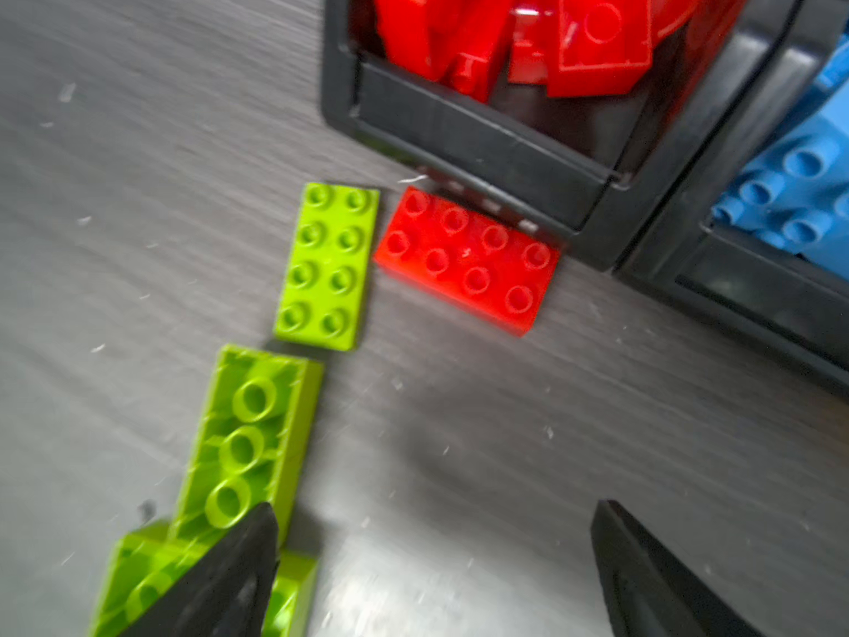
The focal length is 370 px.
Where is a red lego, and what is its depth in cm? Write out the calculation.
Location: (445, 248)
Opposite edges: (391, 221), (543, 295)
Apparent span = √((543 - 391)² + (295 - 221)²) = 169 px
Real span ≈ 6.3 cm
Depth = focal length · real span / apparent span = 370 · 6.3 / 169 = 13.8 cm
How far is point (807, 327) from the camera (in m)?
0.11
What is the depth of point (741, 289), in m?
0.11
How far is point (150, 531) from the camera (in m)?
0.14
